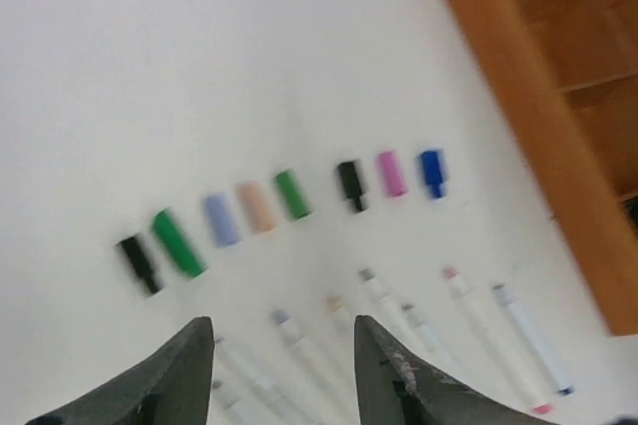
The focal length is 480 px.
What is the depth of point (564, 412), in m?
0.319
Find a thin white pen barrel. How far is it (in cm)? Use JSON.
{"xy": [242, 414], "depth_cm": 26.2}
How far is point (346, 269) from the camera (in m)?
0.304
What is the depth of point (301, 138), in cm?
32.0
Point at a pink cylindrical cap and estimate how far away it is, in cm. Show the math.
Location: (390, 172)
Edge pixels: (385, 152), (398, 195)
Apparent size = √((398 - 385)² + (195 - 152)²) = 45 px
Actual size ≈ 3.1 cm
Depth = focal length · actual size / apparent size = 480 · 3.1 / 45 = 33.1 cm
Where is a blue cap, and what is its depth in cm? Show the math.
Location: (226, 235)
Edge pixels: (213, 194), (229, 245)
Apparent size = √((229 - 213)² + (245 - 194)²) = 53 px
Actual size ≈ 3.2 cm
Depth = focal length · actual size / apparent size = 480 · 3.2 / 53 = 29.0 cm
